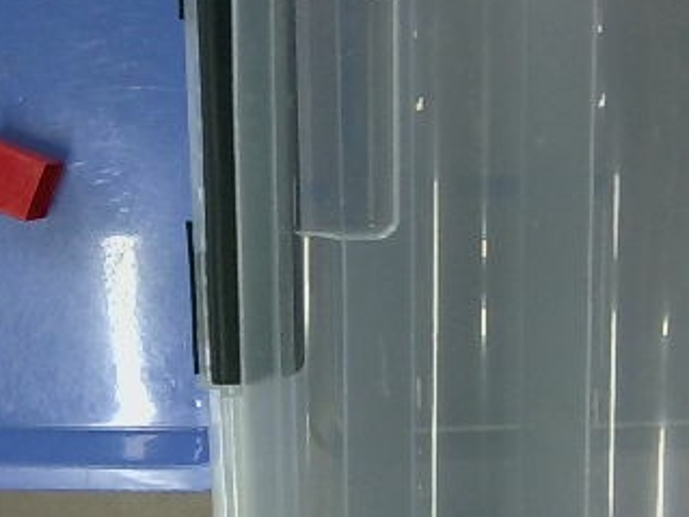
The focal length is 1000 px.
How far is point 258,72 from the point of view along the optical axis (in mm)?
330

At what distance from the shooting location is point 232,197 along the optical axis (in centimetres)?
33.0

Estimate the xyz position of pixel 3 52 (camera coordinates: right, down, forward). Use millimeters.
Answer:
(-168, -101, 499)

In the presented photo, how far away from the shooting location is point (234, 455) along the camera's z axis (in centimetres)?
34.3

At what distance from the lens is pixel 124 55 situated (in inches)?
19.61

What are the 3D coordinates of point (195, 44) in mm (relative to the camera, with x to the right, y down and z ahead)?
(-49, -71, 333)

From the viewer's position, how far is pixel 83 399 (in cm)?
51.7

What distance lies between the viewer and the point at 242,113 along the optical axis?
1.077 ft

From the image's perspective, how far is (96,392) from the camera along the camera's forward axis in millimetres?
517

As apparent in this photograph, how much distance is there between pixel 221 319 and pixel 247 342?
12 mm

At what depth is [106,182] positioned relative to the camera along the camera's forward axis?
0.505m

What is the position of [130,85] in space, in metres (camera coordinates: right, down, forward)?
(-0.106, -0.086, 0.500)

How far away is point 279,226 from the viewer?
338 millimetres
